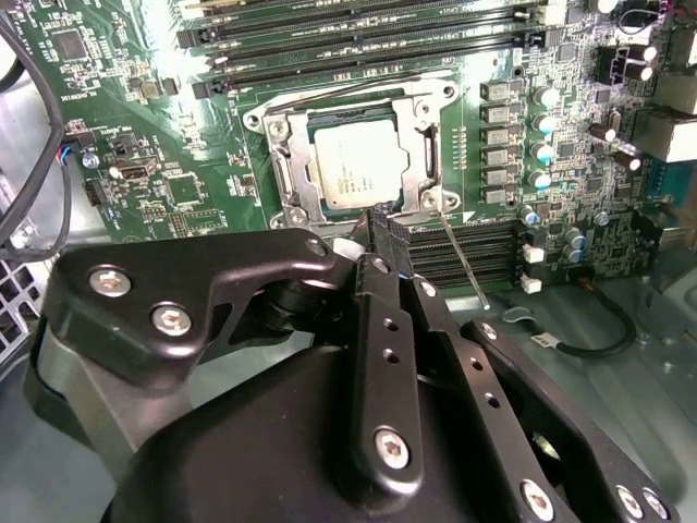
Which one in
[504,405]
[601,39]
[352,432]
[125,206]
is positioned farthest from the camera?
[125,206]

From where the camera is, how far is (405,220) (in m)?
0.234

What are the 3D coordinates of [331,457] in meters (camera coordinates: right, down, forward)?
(-0.002, 0.031, 0.067)

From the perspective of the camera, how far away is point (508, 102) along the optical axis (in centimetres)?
20.2

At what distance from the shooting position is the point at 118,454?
6.4 cm

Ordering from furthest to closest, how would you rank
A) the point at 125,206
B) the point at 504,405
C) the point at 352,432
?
the point at 125,206
the point at 504,405
the point at 352,432

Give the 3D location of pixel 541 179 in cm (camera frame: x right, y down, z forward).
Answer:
(9.8, -4.0, 21.5)

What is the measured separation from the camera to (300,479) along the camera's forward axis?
0.062m

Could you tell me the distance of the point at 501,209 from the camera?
232mm

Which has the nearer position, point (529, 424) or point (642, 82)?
point (529, 424)

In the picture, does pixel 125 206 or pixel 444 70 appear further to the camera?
pixel 125 206

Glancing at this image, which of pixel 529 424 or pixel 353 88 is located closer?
pixel 529 424

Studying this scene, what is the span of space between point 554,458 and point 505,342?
32mm

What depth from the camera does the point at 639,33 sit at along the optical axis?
18.7 cm

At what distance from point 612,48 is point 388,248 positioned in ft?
0.464

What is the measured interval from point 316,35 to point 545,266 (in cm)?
17.6

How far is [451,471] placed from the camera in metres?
0.074

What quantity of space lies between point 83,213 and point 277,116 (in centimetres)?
13.6

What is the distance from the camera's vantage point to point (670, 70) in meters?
0.191

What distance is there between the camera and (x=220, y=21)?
0.184 m

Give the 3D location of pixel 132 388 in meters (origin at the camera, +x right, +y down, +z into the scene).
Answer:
(-0.034, 0.021, 0.069)

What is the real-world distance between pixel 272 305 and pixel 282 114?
122 millimetres

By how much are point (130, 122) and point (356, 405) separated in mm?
198
